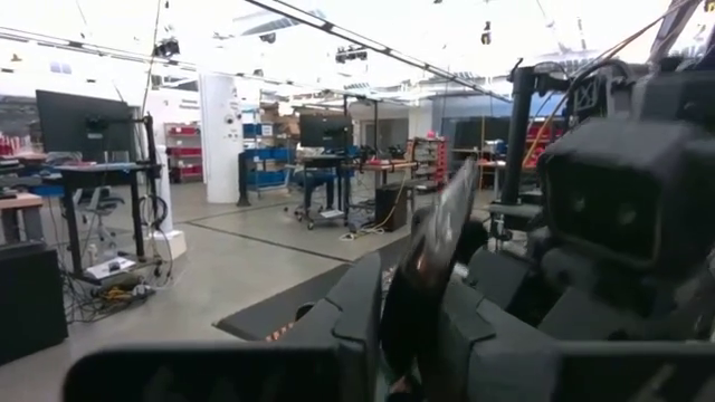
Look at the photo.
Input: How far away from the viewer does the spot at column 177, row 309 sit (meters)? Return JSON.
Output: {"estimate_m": 2.6}
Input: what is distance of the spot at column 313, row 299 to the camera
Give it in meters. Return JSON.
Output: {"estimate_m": 2.7}
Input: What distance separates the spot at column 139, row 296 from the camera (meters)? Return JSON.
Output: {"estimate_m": 2.7}
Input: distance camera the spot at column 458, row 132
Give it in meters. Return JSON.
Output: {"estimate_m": 5.7}
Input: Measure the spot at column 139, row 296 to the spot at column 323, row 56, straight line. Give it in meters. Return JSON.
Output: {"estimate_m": 4.4}
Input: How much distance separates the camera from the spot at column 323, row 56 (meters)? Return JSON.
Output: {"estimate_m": 5.7}
